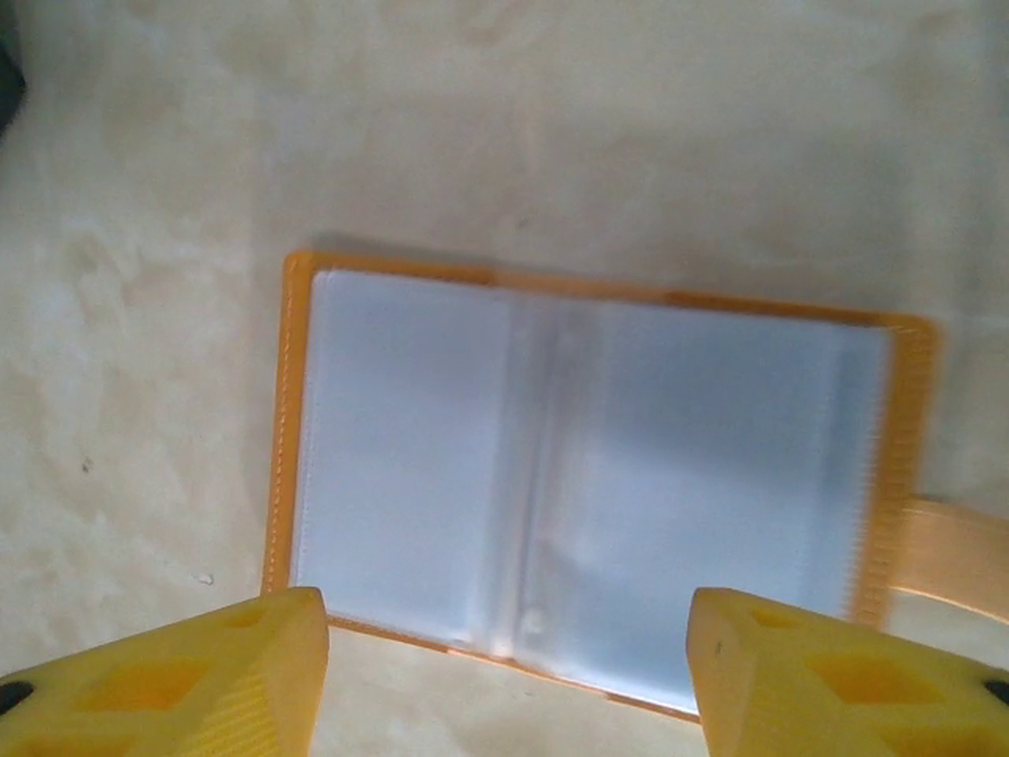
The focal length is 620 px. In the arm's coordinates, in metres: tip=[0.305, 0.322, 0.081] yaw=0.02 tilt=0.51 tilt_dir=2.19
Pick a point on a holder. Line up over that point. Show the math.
Holder: pixel (584, 489)
Where the gripper would land: (581, 519)
Gap right in the picture ≈ 0.000 m
Gap up in the picture ≈ 0.007 m
Picture right, in the arm's axes = (cos(yaw), sin(yaw)) = (cos(0.02), sin(0.02)) = (1.000, 0.020)
Picture up, in the arm's axes = (-sin(yaw), cos(yaw)) = (-0.020, 1.000)
Move = gap right × picture right + gap up × picture up = 0.000 × (1.000, 0.020) + 0.007 × (-0.020, 1.000) = (0.000, 0.007) m
Target = tip + move = (0.305, 0.322) + (0.000, 0.007) = (0.305, 0.329) m
Distance to move = √(0.000² + 0.007²) = 0.007 m
Already lined up (within 0.02 m)? 0.007 < 0.02, so yes
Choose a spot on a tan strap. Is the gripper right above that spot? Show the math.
Tan strap: pixel (954, 560)
Where the gripper would land: (581, 519)
Gap right in the picture ≈ 0.081 m
Gap up in the picture ≈ -0.006 m
Picture right, in the arm's axes = (cos(yaw), sin(yaw)) = (cos(0.02), sin(0.02)) = (1.000, 0.020)
Picture up, in the arm's axes = (-sin(yaw), cos(yaw)) = (-0.020, 1.000)
Move = gap right × picture right + gap up × picture up = 0.081 × (1.000, 0.020) + (-0.006) × (-0.020, 1.000) = (0.081, -0.004) m
Target = tip + move = (0.305, 0.322) + (0.081, -0.004) = (0.386, 0.318) m
Distance to move = √(0.081² + (-0.004)²) = 0.081 m
Lined up (within 0.02 m)? 0.081 ≥ 0.02, so no
